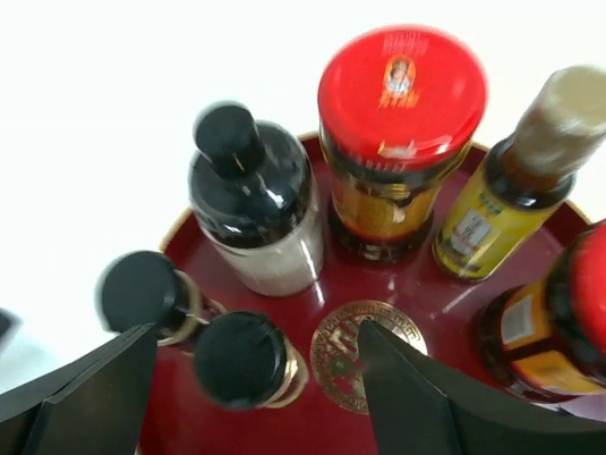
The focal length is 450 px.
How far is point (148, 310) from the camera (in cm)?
19.5
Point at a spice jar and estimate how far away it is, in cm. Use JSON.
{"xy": [554, 335], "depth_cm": 17.0}
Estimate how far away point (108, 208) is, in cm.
34.1
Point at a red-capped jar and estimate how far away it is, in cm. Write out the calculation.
Position in the image: (402, 93)
Edges: (319, 110), (456, 167)
Apparent span = √((456 − 319)² + (167 − 110)²) = 148 px
Physical span ≈ 6.0 cm
Distance from the camera = focal length × physical span / apparent span = 450 × 6.0 / 148 = 18.2 cm
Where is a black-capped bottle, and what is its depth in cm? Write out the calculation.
Position in the image: (254, 195)
Edges: (191, 207), (316, 192)
Apparent span = √((316 − 191)² + (207 − 192)²) = 126 px
Physical span ≈ 5.9 cm
Distance from the camera = focal length × physical span / apparent span = 450 × 5.9 / 126 = 21.1 cm
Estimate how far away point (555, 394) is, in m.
0.22
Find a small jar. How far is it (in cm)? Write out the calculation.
Position in the image: (247, 363)
Edges: (213, 401), (281, 333)
Apparent span = √((281 − 213)² + (401 − 333)²) = 96 px
Physical span ≈ 3.9 cm
Distance from the camera = focal length × physical span / apparent span = 450 × 3.9 / 96 = 18.3 cm
